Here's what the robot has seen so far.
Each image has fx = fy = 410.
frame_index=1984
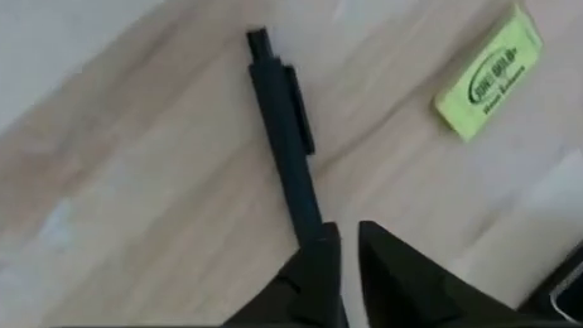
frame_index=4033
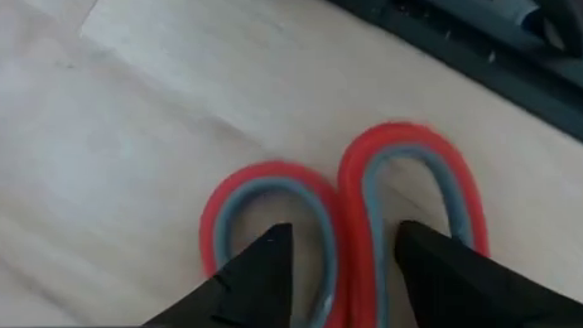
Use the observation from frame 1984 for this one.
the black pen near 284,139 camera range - 13 centimeters.
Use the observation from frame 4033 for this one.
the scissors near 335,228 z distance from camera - 8 centimeters.
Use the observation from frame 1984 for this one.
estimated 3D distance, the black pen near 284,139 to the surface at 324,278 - 6 centimeters.
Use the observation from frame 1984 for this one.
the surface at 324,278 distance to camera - 7 centimeters.
